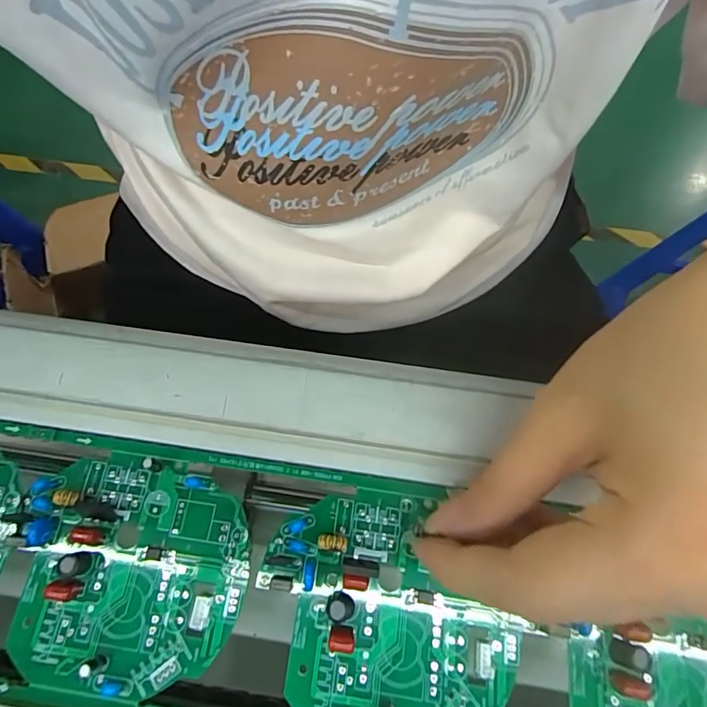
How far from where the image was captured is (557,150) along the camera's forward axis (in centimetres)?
21.9

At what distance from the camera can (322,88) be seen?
18.3 centimetres

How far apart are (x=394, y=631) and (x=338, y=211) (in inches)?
7.36

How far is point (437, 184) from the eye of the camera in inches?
9.66

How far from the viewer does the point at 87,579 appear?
7.16 inches

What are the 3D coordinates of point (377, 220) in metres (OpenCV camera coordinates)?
(0.012, -0.071, 0.253)

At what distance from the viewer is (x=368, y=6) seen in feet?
0.52

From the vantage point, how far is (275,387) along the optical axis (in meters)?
0.20

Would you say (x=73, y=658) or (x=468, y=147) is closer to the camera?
(x=73, y=658)

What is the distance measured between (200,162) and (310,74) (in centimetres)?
7.4

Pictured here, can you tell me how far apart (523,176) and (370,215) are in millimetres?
77

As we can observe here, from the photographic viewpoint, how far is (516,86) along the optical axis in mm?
204

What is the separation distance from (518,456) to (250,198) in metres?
0.17

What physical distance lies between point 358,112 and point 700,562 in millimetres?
174

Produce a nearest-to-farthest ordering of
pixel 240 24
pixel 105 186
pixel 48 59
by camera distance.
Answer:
1. pixel 240 24
2. pixel 48 59
3. pixel 105 186

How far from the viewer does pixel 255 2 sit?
0.16 meters

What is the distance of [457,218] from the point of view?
0.26m

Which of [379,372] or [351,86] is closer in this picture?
[351,86]

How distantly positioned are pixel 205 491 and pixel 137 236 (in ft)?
1.04

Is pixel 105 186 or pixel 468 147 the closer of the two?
pixel 468 147

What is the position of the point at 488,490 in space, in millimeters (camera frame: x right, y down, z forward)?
(43, 44, 156)

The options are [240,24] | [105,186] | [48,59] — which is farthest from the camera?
[105,186]

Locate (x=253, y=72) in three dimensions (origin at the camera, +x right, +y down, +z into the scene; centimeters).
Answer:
(-4.1, -11.5, 19.0)
